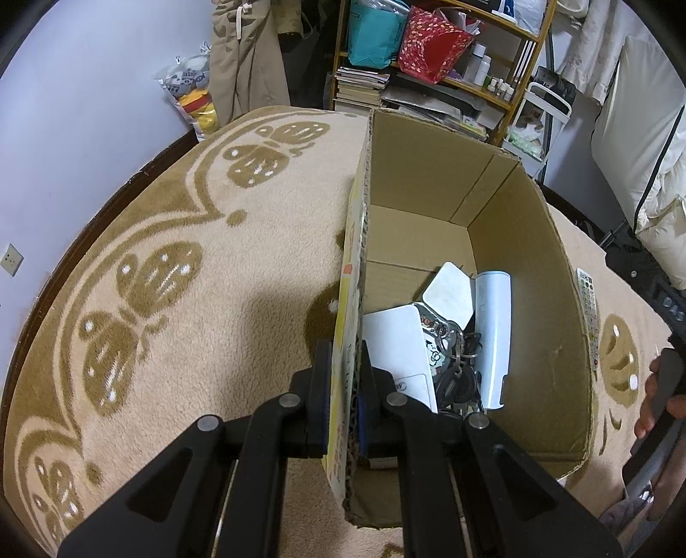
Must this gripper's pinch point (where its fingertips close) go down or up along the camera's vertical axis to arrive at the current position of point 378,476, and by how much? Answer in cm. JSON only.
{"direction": "down", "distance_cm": 9.9}

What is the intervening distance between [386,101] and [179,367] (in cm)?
104.9

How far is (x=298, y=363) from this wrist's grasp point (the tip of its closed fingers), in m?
0.07

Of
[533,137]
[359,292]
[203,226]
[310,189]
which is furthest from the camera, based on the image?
[533,137]

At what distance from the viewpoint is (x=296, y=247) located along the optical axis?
0.24 m

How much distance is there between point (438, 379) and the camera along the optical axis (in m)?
0.17

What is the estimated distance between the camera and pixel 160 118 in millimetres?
730

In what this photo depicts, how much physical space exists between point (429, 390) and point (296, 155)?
311 mm

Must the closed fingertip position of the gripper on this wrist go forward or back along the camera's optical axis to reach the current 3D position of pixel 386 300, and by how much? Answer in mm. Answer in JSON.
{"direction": "forward", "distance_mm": 83}

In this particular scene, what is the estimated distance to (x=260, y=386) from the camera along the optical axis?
0.573ft

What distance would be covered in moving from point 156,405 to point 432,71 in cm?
99.8

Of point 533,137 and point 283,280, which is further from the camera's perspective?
point 533,137

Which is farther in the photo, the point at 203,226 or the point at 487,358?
the point at 203,226

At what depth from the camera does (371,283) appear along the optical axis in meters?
0.22

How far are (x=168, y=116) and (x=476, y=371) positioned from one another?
124.4cm

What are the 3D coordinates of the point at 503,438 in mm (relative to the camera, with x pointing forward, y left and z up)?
(54, -46, -44)

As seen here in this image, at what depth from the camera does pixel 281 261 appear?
0.754ft

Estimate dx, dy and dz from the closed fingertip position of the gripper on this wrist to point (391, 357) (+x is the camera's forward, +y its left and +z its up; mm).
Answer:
(23, -32, -11)

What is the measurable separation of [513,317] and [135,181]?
3.990ft

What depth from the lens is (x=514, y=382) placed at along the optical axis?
158 millimetres

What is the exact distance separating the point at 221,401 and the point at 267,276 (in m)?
0.11

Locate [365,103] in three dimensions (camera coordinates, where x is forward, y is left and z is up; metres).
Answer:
(0.847, -0.099, 0.676)

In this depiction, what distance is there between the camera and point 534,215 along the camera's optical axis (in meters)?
0.16

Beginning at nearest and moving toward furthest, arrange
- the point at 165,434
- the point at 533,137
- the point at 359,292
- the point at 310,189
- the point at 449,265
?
the point at 359,292 < the point at 165,434 < the point at 449,265 < the point at 310,189 < the point at 533,137

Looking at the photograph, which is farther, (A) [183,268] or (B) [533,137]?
(B) [533,137]

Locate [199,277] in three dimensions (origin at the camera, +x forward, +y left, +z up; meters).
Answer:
(0.216, 0.126, 0.003)

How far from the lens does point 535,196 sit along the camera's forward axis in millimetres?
160
